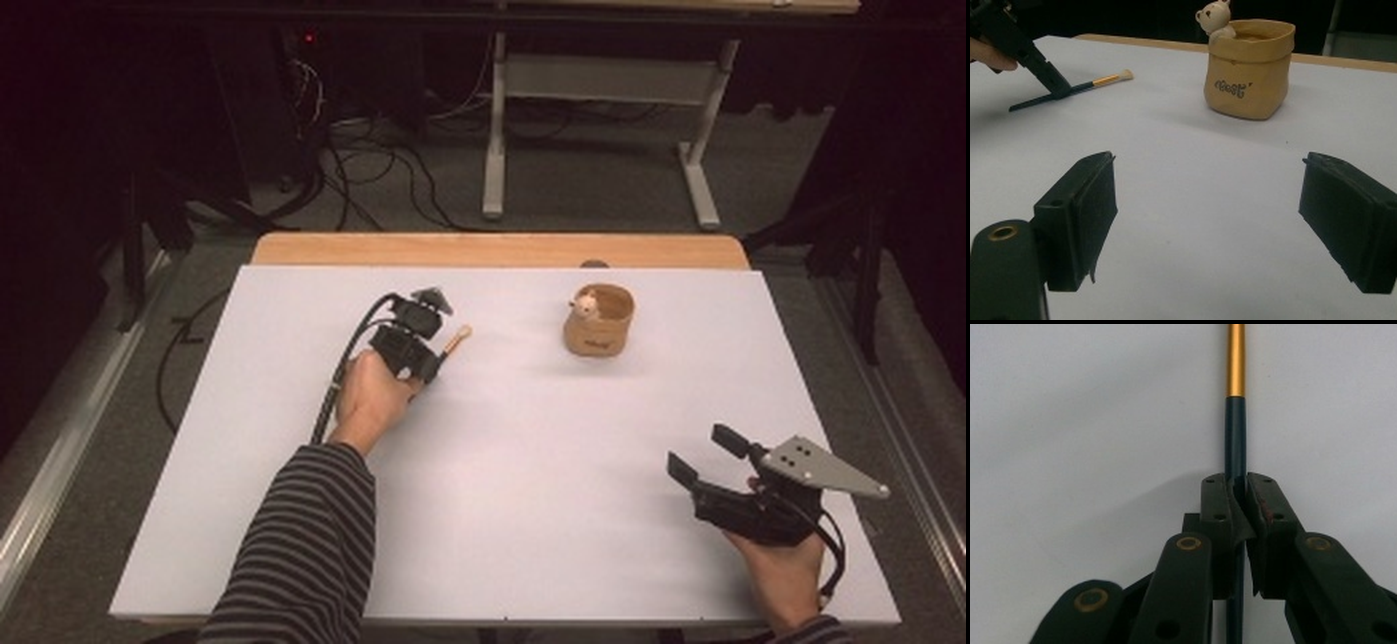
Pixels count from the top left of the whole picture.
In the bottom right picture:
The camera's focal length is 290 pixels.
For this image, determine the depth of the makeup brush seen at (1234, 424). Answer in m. Estimated at 0.102 metres.
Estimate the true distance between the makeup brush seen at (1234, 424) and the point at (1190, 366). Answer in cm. The distance is about 3.4 centimetres.
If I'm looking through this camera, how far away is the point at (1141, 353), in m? About 0.120 metres.
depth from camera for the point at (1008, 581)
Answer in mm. About 119 millimetres from the camera.
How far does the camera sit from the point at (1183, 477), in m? The camera is 0.114 metres from the point at (1183, 477).
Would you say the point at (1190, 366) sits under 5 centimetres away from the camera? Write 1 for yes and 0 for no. 0
